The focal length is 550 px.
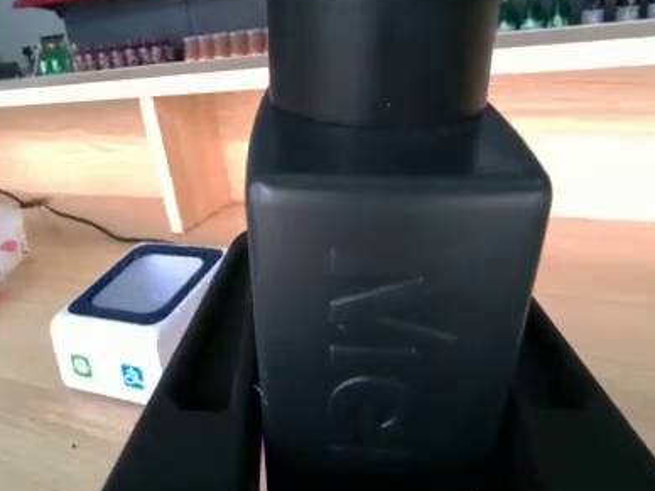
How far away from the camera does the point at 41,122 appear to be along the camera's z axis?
81.6 centimetres

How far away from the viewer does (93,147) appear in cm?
79.4

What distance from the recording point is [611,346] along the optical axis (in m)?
0.378

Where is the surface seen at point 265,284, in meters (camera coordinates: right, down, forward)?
(-0.008, 0.005, 0.068)

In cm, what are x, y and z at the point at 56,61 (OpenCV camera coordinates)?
(-120.2, -81.7, 245.5)

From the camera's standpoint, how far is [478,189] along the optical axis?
63mm

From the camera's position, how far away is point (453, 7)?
0.067 meters

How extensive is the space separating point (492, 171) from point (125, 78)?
618 mm

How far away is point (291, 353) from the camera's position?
72 millimetres

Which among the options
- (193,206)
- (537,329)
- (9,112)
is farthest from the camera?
(9,112)

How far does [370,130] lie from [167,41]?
260.1cm

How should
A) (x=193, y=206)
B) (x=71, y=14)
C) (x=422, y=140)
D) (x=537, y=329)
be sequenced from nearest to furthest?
(x=422, y=140) < (x=537, y=329) < (x=193, y=206) < (x=71, y=14)

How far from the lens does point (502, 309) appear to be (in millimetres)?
69

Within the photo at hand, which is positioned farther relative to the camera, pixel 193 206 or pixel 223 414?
pixel 193 206

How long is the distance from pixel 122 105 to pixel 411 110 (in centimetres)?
73.5

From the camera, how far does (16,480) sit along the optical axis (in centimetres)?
32.9

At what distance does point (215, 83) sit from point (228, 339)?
0.489m

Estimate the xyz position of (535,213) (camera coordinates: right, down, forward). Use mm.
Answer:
(24, -4, 64)

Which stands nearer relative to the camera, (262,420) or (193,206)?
(262,420)

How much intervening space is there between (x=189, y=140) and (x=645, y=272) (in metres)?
0.490

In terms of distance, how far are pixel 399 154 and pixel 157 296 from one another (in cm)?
34.6

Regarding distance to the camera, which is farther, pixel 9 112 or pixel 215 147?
pixel 9 112

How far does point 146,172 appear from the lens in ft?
2.532
